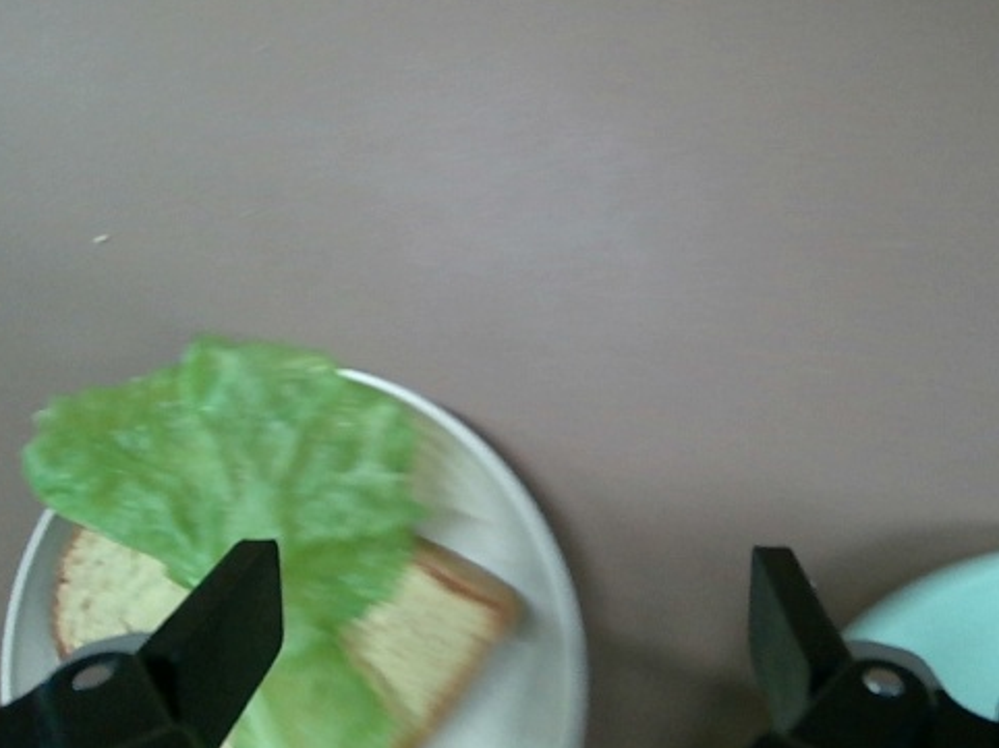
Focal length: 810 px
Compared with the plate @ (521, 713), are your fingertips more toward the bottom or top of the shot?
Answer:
top
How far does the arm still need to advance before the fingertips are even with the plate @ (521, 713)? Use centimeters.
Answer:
9.1
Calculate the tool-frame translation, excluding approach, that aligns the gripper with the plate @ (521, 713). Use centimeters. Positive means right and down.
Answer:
[-0.6, 9.9]
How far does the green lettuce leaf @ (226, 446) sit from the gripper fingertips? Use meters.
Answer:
0.123
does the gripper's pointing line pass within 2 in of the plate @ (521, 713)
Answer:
no
